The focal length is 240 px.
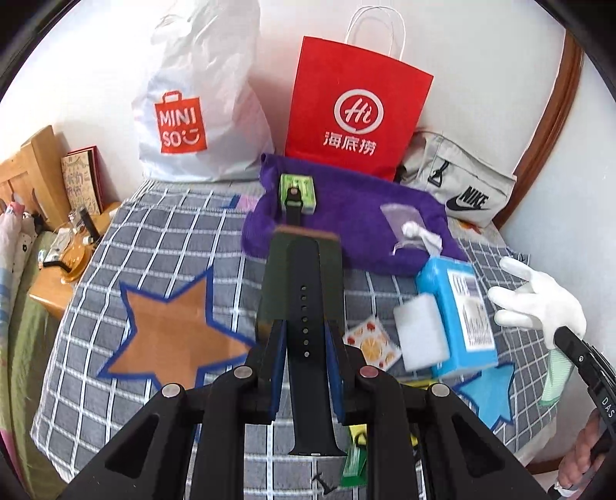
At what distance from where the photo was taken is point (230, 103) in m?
0.249

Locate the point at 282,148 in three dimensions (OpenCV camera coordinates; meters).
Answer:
(-0.043, -0.239, 0.432)

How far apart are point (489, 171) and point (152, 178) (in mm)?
726

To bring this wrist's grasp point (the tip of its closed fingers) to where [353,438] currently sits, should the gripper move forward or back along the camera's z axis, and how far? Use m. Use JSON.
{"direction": "forward", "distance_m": 0.053}

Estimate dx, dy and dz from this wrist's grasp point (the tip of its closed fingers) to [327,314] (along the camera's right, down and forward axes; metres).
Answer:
(0.021, 0.007, 0.075)

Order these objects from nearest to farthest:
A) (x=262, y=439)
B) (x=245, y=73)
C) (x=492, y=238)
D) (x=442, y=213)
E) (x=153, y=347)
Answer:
(x=262, y=439) < (x=153, y=347) < (x=245, y=73) < (x=442, y=213) < (x=492, y=238)

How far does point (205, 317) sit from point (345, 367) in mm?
203

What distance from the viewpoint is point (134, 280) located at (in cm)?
24.3

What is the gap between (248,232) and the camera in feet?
0.928

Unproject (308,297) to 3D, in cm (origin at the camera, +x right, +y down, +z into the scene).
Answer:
(0.2, 1.7, 12.8)

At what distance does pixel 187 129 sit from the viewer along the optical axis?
0.268 meters

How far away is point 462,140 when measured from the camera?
0.454 metres

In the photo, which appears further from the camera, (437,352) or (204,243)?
(204,243)

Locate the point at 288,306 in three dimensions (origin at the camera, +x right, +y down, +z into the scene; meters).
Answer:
(-0.009, 0.021, 0.126)

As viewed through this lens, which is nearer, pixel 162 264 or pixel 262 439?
pixel 262 439

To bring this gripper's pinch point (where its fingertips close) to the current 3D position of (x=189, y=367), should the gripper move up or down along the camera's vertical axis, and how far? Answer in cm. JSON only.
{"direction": "down", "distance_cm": 6.7}

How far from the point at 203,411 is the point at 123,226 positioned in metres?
0.347

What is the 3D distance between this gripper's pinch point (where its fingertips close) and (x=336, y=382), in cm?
5.2

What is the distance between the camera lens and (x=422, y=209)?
0.429 meters

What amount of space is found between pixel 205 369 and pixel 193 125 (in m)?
0.313

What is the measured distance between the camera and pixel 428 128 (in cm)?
37.4

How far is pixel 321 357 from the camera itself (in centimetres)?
11.2

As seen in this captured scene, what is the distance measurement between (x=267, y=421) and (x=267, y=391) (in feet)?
0.035

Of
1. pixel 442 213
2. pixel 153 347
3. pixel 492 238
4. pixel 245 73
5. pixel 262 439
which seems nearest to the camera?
pixel 262 439

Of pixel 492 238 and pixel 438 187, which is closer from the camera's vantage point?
pixel 438 187

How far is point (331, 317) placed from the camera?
20.5 centimetres

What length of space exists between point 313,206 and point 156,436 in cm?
34.7
